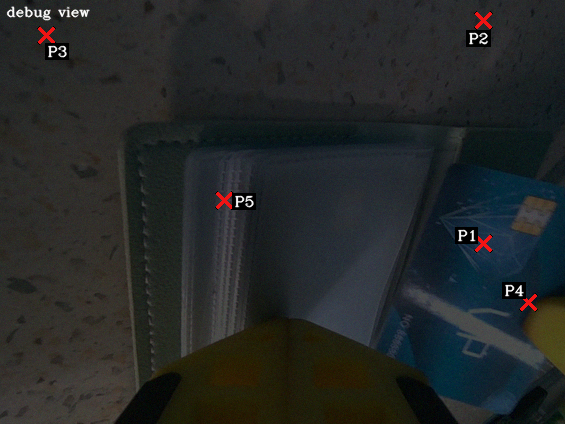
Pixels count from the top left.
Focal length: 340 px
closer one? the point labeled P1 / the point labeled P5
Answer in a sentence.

Comparing the point labeled P1 with the point labeled P5, the nearer to the camera is the point labeled P5.

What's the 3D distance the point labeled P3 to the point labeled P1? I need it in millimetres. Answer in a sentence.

The distance separating the point labeled P3 and the point labeled P1 is roughly 121mm.

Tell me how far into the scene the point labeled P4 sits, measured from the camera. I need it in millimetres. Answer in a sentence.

The camera is separated from the point labeled P4 by 109mm.

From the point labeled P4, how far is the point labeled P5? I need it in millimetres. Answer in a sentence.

The estimated distance from the point labeled P5 to the point labeled P4 is 103mm.

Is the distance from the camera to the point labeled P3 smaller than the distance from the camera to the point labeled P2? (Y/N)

Y

